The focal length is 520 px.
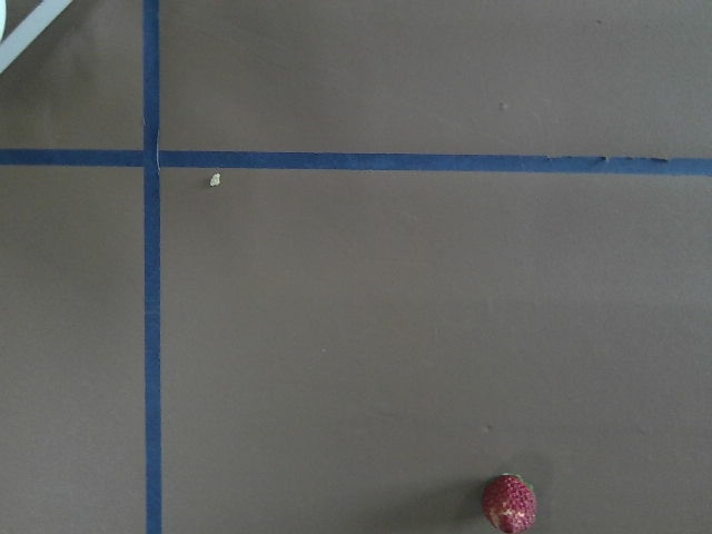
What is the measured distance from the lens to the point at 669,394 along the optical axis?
30.7 centimetres

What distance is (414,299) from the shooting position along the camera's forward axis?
1.008 feet

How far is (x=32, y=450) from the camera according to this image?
1.061 feet

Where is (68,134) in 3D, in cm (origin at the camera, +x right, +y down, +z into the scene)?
(-17.1, -8.1, 30.6)

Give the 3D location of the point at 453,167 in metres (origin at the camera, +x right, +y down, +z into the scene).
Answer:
(0.056, -0.060, 0.300)

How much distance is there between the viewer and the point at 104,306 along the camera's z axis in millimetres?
314

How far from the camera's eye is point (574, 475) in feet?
1.02

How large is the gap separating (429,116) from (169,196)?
0.524ft

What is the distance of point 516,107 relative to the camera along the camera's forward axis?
0.30 metres

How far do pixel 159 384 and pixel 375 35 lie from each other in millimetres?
244

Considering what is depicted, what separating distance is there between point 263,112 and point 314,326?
5.08 inches

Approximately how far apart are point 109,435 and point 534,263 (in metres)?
0.28

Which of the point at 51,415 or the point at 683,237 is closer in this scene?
the point at 683,237

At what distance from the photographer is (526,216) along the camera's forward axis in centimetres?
30.1

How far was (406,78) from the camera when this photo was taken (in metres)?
0.30

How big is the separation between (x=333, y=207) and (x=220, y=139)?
0.252 ft

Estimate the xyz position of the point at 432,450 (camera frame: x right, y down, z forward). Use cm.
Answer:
(4.6, 10.9, 31.4)

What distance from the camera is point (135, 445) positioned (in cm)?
32.1

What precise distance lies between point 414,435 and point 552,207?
0.16 m
